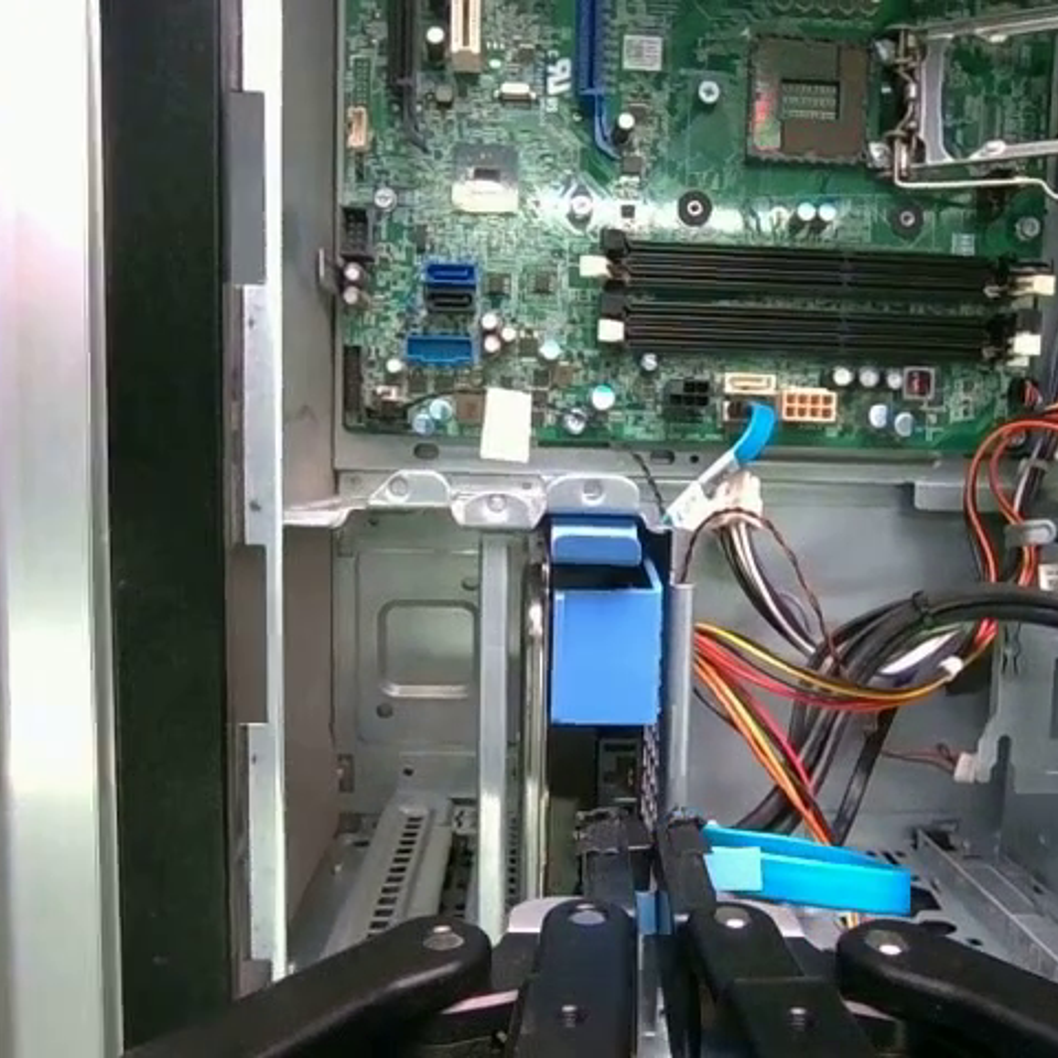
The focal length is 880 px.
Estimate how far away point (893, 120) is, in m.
0.302
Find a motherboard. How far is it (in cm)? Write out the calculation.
Pixel: (627, 214)
Endpoints: (338, 225), (1043, 225)
Apparent size = 1043 - 338 = 705 px
True size ~ 24.6 cm
Distance from the camera = focal length * true size / apparent size = 880 * 24.6 / 705 = 30.7 cm
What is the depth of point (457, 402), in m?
0.298
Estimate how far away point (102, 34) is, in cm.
13.8
